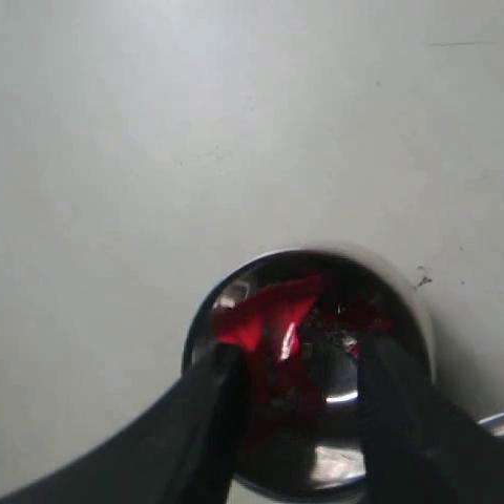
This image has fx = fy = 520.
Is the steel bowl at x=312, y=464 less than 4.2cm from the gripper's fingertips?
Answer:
yes
